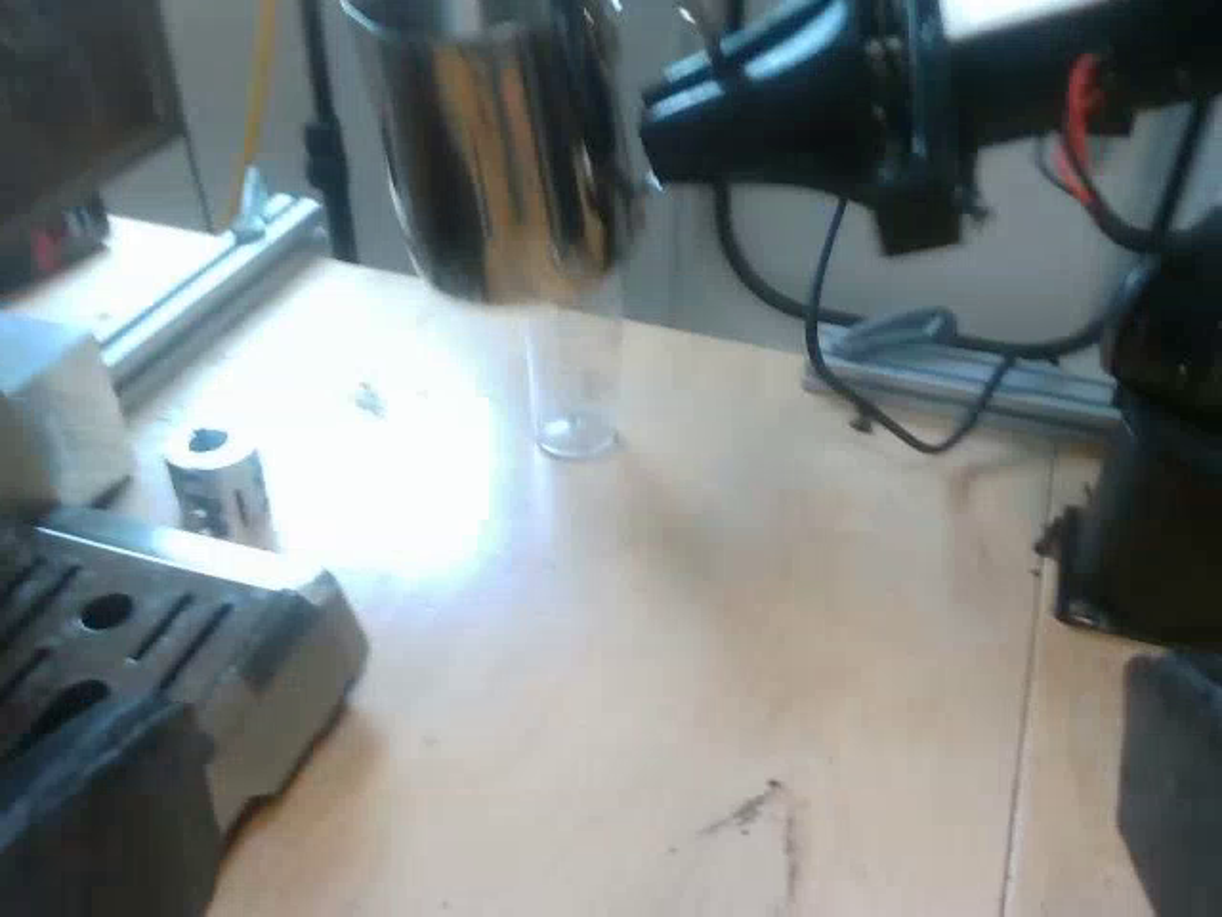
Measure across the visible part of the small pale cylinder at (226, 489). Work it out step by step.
True span ~ 3.8 cm
Opposite edges: (176, 499), (264, 483)
Span in pixels = sqrt((264 - 176)**2 + (499 - 483)**2) = 89 px
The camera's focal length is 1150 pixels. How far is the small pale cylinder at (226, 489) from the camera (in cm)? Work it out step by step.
Distance = focal length * true span / span in pixels = 1150 * 3.8 / 89 = 49.1 cm
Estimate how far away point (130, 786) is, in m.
0.11
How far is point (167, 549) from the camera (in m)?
0.44
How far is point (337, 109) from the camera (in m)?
1.03
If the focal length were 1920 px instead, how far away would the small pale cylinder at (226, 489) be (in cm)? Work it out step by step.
Distance = focal length * true span / span in pixels = 1920 * 3.8 / 89 = 82.0 cm
